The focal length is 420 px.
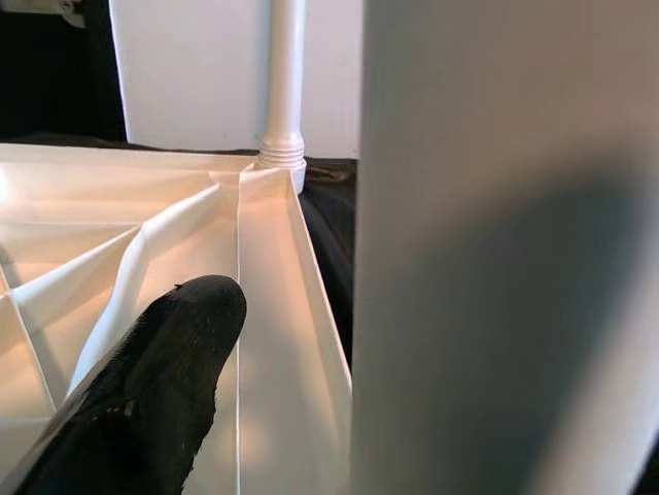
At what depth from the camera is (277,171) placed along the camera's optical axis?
51.6 centimetres

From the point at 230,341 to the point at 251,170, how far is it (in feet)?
1.472

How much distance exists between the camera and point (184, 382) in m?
0.069

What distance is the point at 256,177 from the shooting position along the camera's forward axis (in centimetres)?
50.4

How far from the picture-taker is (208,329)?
0.264ft

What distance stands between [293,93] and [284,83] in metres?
0.017

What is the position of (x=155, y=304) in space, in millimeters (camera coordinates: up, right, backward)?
(-12, -34, -81)

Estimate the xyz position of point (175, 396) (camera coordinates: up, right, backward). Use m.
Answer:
(-0.024, -0.025, -0.067)

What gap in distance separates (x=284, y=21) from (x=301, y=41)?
0.030 metres

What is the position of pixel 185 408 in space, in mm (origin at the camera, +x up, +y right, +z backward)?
(-27, -24, -69)

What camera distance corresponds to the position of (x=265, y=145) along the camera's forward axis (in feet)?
1.739

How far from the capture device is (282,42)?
480 millimetres

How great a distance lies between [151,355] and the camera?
6.7 cm

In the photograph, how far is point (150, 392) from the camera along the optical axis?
0.062 m

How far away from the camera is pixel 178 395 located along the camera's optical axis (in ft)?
0.221
